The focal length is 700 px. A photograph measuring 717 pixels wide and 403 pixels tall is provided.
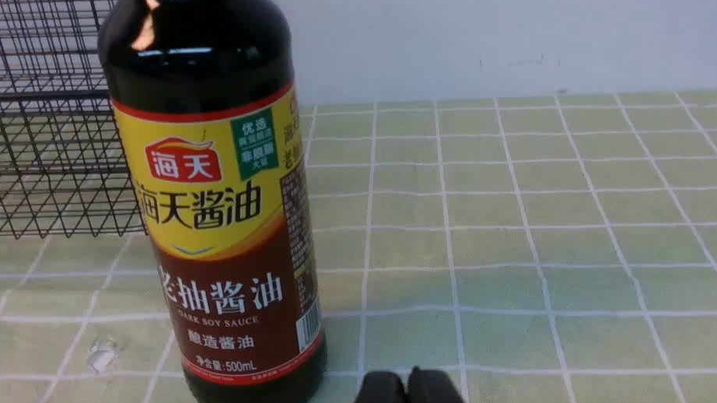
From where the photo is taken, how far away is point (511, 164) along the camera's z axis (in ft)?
1.652

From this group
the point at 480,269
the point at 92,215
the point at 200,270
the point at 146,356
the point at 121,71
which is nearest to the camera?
the point at 121,71

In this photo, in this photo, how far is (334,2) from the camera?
1.826 ft

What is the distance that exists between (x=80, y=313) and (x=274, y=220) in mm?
184

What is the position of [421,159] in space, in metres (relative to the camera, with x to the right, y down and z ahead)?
(0.046, -0.031, 0.516)

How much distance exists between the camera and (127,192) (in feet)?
1.608

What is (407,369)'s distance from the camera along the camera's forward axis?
33.7 cm

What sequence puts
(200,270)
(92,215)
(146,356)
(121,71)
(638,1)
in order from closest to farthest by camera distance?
1. (121,71)
2. (200,270)
3. (146,356)
4. (92,215)
5. (638,1)

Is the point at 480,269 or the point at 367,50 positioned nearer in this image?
the point at 480,269

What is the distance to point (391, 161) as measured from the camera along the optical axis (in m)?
0.515

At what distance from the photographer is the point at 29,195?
1.608 feet

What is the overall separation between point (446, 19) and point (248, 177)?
1.209 ft

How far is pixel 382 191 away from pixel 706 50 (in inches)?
11.94

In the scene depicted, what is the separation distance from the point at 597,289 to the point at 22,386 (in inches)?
11.72

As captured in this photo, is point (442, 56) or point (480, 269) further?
point (442, 56)

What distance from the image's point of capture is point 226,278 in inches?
10.17

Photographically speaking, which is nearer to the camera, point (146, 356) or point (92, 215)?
point (146, 356)

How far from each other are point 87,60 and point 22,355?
284mm

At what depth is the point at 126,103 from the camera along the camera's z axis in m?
0.221

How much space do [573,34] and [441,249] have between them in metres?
0.251

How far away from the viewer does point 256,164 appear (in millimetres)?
237

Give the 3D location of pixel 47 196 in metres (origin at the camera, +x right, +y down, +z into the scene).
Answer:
(-0.211, -0.003, 0.490)

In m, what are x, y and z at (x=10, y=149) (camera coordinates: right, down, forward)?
(-0.257, -0.038, 0.536)
